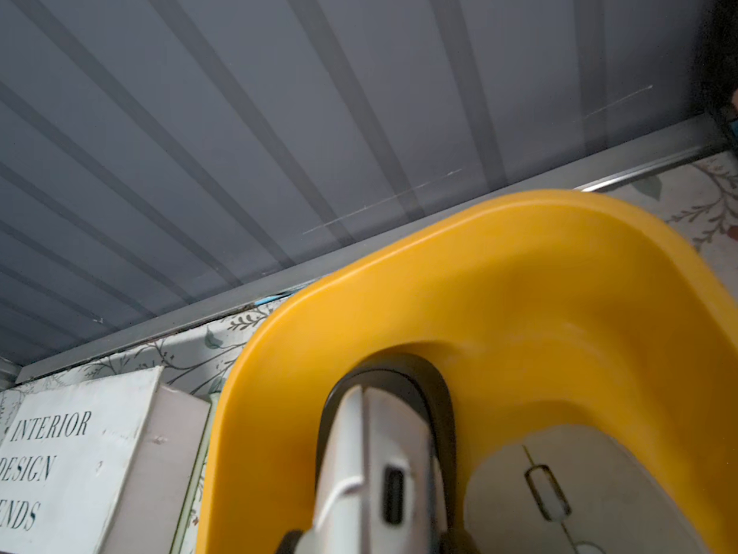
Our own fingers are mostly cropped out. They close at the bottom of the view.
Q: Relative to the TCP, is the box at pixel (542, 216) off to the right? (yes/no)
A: Yes
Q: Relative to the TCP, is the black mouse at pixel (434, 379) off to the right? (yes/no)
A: Yes
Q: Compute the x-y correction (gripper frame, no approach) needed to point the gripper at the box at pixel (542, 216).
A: Right: 5.7 centimetres, up: 5.8 centimetres
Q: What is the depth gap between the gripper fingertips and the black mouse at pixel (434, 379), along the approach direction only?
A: 7.8 centimetres
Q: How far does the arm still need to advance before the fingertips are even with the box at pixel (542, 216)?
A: 7.0 centimetres
